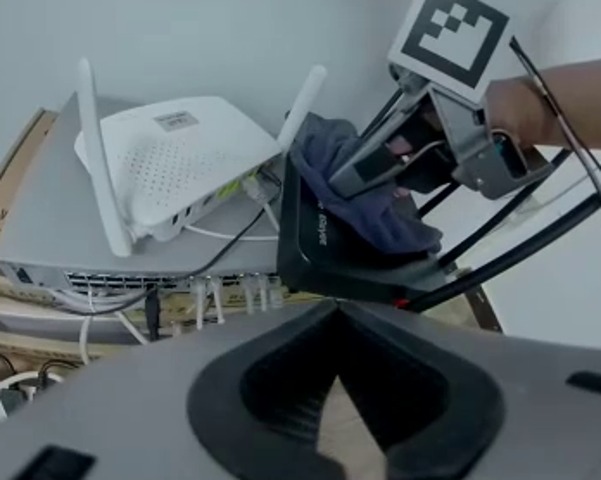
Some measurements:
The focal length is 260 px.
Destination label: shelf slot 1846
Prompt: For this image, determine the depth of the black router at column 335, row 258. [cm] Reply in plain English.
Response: In this image, the depth of the black router at column 335, row 258 is roughly 21.3 cm.

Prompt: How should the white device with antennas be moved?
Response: Hold it by its body rather than the antennas, and take care not to pull on the plugged-in cables.

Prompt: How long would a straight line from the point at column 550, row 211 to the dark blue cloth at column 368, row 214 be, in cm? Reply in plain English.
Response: Going straight from the point at column 550, row 211 to the dark blue cloth at column 368, row 214 covers 68.0 cm.

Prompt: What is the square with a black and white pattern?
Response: It is a printed visual marker, like those used for tracking.

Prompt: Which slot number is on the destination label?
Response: The label gives shelf slot 1846.

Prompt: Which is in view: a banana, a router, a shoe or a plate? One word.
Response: Router

